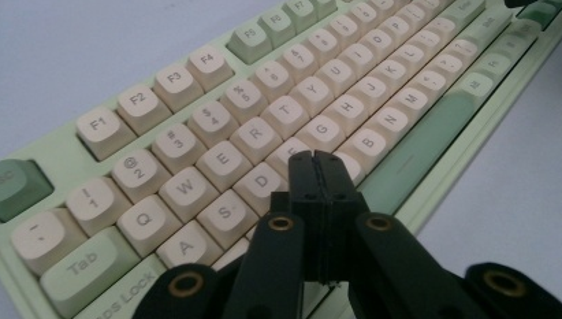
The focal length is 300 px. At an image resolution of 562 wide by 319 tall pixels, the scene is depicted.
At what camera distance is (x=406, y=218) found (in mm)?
123

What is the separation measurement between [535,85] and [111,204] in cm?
25.8

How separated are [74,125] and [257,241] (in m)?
0.115

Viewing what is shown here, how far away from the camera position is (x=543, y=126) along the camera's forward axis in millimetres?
179

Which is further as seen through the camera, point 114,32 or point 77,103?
point 114,32

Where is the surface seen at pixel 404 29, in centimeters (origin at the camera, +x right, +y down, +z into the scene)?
(7.3, -7.7, 17.5)

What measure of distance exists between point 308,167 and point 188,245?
0.053m

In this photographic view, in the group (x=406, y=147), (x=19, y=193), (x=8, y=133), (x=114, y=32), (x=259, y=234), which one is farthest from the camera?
(x=114, y=32)

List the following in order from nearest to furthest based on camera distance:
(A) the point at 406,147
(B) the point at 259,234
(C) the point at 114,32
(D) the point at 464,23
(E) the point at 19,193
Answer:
(B) the point at 259,234, (E) the point at 19,193, (A) the point at 406,147, (D) the point at 464,23, (C) the point at 114,32

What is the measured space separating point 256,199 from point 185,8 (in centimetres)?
18.4

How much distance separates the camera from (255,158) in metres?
0.129

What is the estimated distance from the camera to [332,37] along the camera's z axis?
0.163m

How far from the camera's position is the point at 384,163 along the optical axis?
0.131 m

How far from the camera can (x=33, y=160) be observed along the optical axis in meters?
0.123

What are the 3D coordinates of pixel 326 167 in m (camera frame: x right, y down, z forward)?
(0.014, 0.002, 0.090)

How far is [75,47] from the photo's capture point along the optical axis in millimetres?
202

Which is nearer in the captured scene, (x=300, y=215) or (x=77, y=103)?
(x=300, y=215)

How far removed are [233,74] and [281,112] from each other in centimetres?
3.8

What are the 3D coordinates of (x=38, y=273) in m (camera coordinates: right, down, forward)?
(-0.084, 0.040, 0.103)

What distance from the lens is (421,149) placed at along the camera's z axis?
0.440 feet

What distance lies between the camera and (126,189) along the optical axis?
115 millimetres

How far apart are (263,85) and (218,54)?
0.029 metres

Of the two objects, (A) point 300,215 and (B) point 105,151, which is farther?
(B) point 105,151
